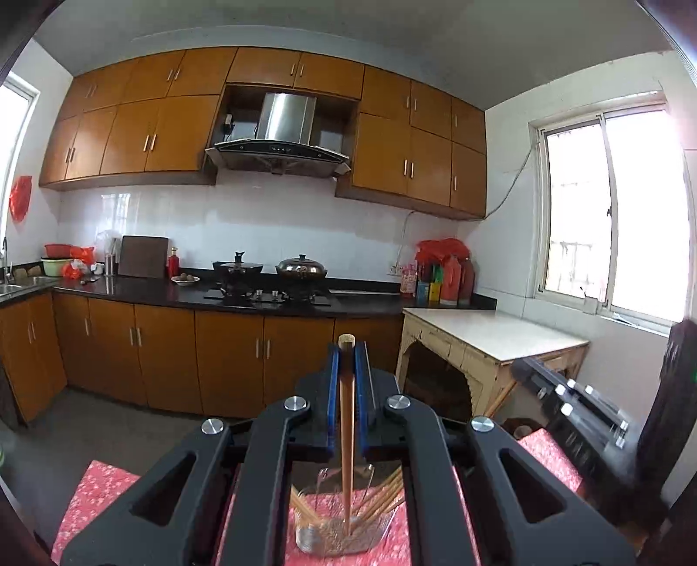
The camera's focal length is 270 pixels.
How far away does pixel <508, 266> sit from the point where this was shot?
about 168.0 centimetres
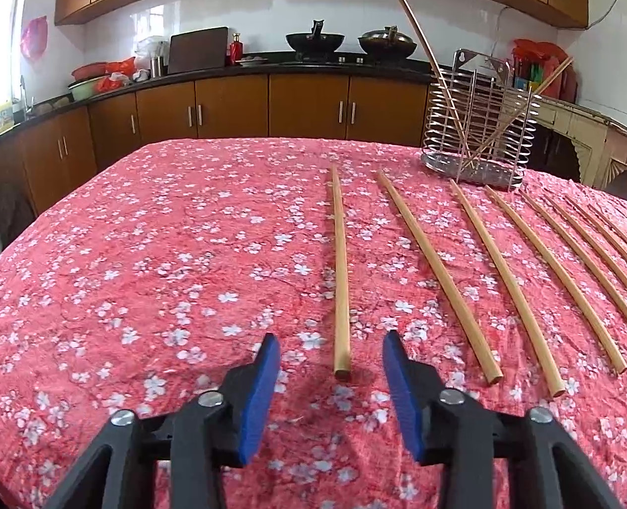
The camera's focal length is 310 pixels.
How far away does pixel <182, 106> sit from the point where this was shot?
about 135.4 centimetres
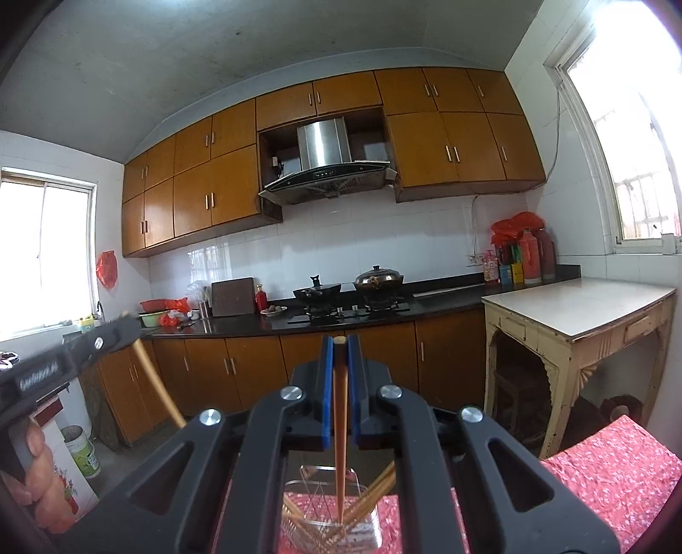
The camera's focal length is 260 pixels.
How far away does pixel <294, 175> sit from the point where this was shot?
about 150.8 centimetres
